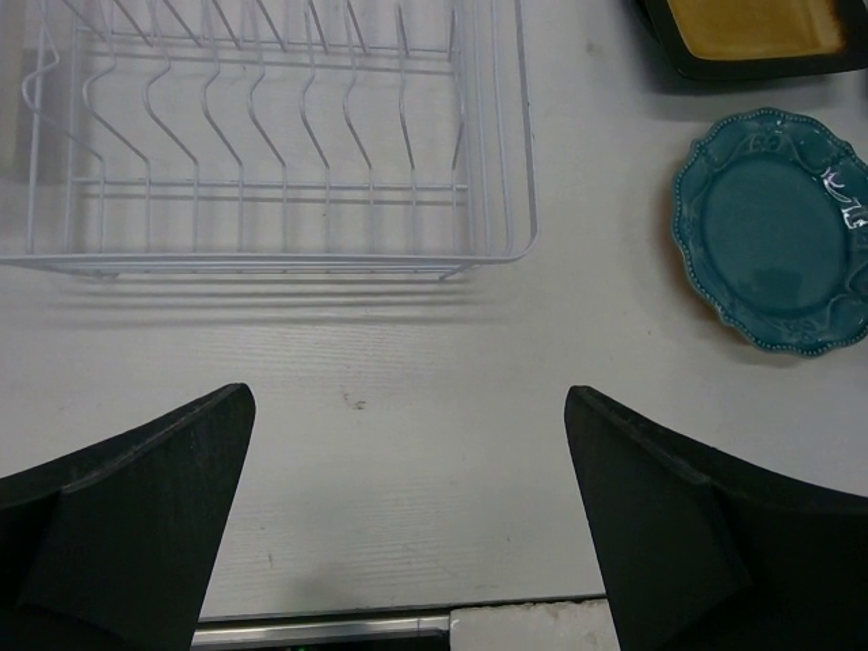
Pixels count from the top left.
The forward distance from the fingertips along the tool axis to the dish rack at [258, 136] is 0.279 m.
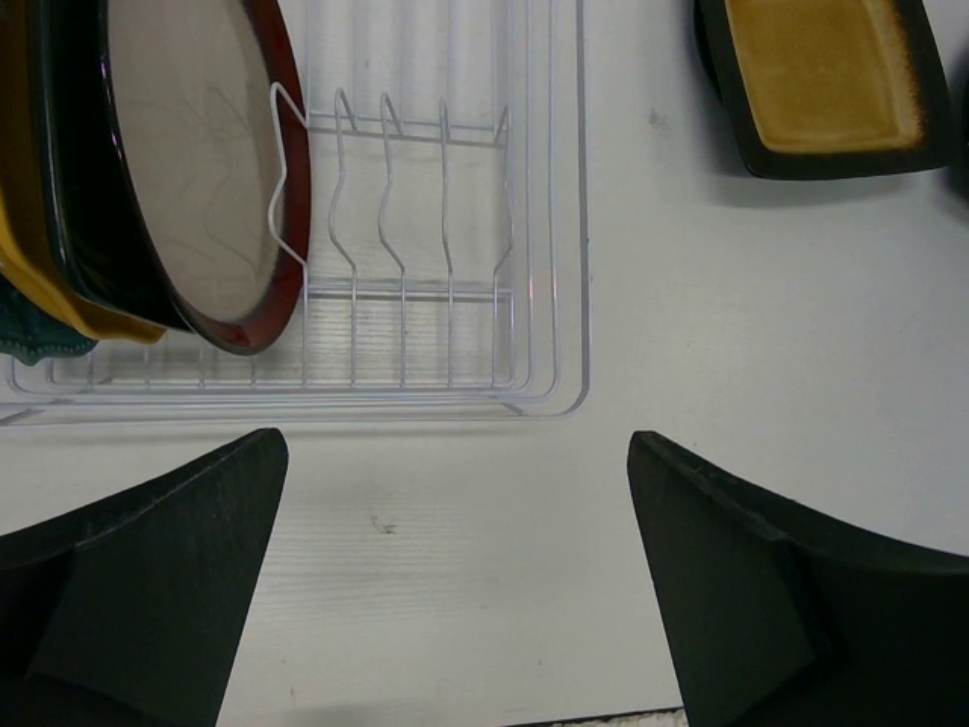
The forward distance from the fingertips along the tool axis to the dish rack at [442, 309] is 0.208 m.
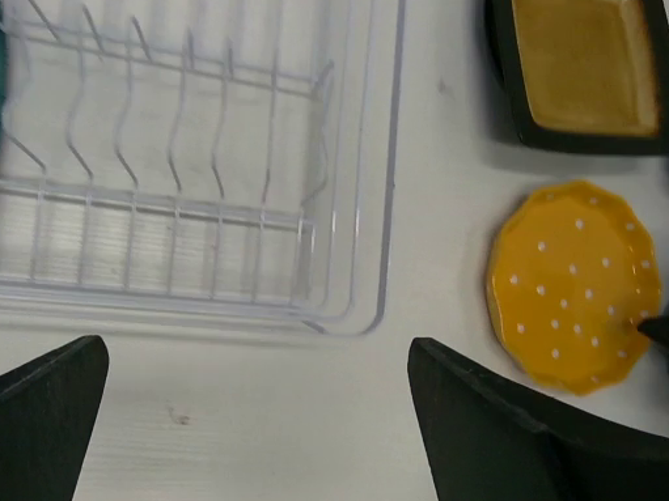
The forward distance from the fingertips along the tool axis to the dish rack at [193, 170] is 0.230 m.
